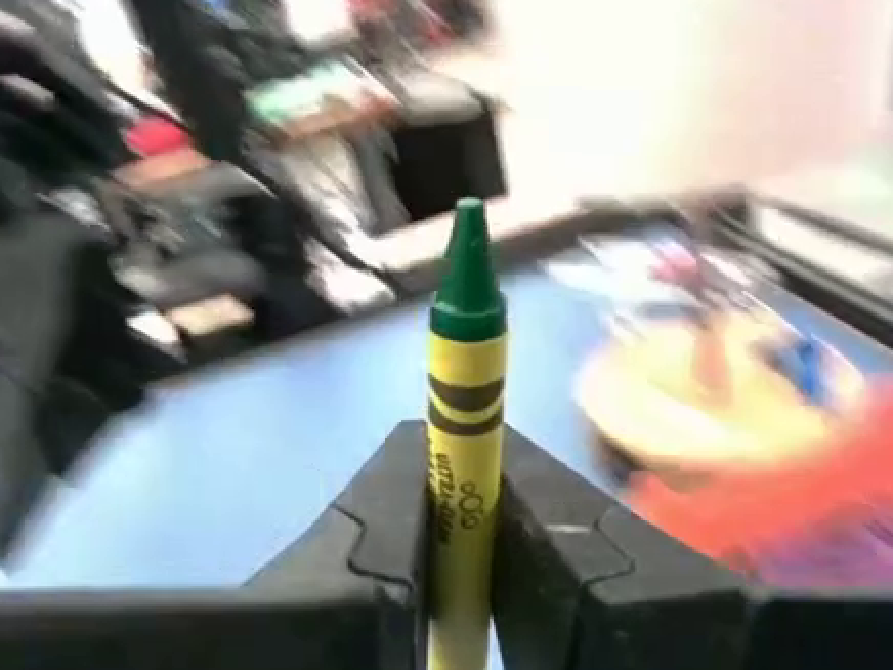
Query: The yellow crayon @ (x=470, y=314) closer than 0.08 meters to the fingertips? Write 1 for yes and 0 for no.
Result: 1
